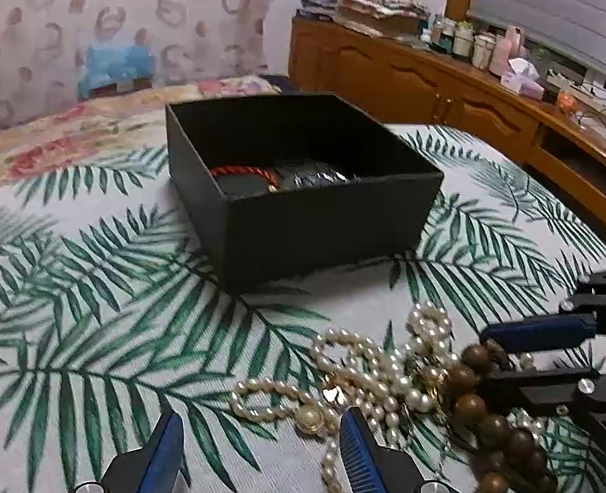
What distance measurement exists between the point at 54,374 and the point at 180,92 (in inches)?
52.32

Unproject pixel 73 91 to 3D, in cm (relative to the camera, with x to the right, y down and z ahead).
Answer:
(-111.2, -84.8, 162.5)

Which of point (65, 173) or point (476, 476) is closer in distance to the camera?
point (476, 476)

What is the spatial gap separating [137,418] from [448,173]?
32.7 cm

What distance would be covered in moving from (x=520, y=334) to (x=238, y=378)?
5.29 inches

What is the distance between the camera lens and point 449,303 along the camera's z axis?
8.37 inches

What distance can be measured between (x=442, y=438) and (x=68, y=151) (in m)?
1.090

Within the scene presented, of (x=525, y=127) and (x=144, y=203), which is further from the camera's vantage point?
(x=525, y=127)

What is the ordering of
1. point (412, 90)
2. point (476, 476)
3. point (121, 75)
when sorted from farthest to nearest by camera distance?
point (121, 75) → point (412, 90) → point (476, 476)

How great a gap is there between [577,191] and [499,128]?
0.341m

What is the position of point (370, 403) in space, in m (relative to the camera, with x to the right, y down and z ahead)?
(0.029, 0.064, 0.151)

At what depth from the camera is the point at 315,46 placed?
1935mm

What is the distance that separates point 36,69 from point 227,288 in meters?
1.984

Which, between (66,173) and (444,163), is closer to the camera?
(66,173)

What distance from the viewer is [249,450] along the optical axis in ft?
0.432

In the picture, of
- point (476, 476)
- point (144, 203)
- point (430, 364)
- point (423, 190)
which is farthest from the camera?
point (144, 203)

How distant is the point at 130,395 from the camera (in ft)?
0.460

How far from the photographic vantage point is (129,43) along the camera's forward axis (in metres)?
1.654

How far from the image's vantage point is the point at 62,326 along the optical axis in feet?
0.525

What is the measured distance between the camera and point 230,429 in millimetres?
137

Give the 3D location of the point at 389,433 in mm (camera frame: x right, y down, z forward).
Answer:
(37, 74, 144)

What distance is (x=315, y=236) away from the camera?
0.193 meters

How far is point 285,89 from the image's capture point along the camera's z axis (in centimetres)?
137.4
